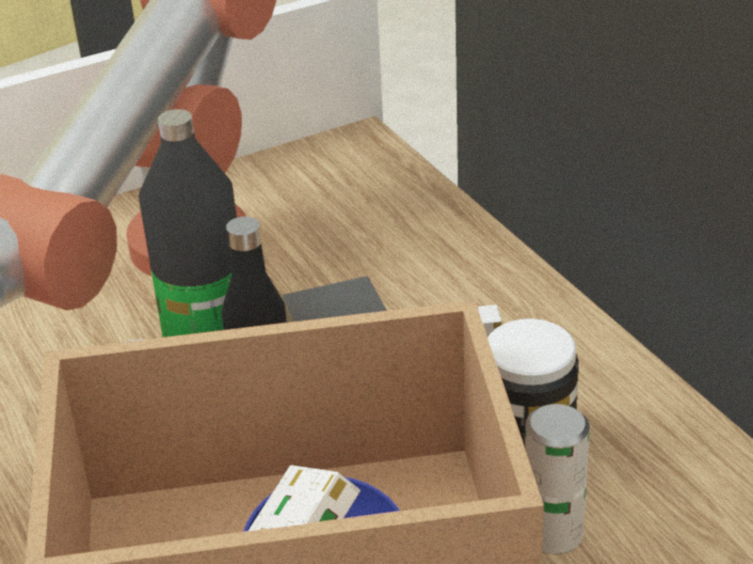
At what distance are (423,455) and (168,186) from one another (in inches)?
13.69

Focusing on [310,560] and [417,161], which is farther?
[417,161]

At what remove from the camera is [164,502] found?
1285 millimetres

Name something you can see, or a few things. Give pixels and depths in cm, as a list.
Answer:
- can (559,473): 115.3 cm

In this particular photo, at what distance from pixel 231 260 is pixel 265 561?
32.9 cm

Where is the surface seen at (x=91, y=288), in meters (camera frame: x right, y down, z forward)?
(-0.273, 0.006, 1.330)

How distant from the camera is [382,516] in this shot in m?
1.026

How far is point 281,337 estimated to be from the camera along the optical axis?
1.215 metres

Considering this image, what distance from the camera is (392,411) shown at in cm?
128.2

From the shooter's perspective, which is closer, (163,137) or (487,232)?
(163,137)

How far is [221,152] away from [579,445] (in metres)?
0.584

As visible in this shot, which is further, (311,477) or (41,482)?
(311,477)

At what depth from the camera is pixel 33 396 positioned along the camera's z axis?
1424 millimetres

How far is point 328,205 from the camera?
1.694m

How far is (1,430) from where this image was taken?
1383mm

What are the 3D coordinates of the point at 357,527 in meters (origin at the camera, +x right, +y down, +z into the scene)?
(-0.014, 0.180, 1.018)

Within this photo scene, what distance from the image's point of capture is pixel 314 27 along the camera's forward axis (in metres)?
1.754

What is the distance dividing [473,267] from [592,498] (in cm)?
38.3
